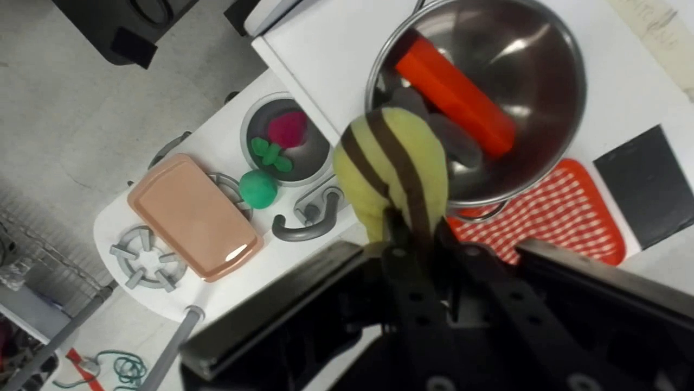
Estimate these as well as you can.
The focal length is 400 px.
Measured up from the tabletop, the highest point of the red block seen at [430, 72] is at 3.4 cm.
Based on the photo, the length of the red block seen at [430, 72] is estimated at 9.0 cm.
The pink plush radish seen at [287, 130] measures 6.5 cm across.
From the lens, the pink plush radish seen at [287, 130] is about 68.6 cm away.
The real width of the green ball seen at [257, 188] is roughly 6.5 cm.
